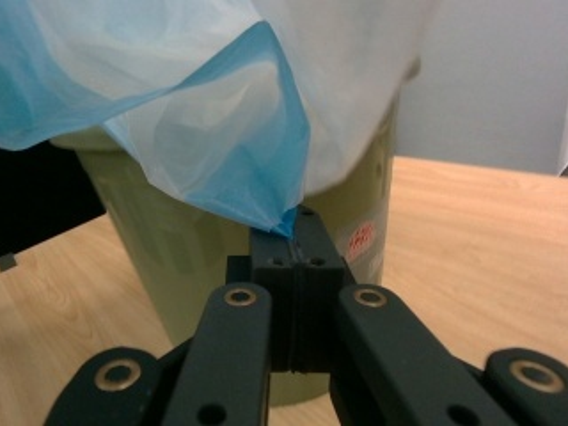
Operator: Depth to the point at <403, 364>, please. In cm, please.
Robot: 5.6 centimeters
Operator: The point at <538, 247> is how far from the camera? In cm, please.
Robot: 37.1 centimeters
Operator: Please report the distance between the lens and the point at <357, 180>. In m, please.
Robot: 0.198 meters
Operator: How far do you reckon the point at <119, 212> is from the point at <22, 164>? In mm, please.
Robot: 1072 millimeters
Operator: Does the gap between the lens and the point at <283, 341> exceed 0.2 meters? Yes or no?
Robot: No
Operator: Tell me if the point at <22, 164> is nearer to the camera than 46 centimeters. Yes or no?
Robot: No
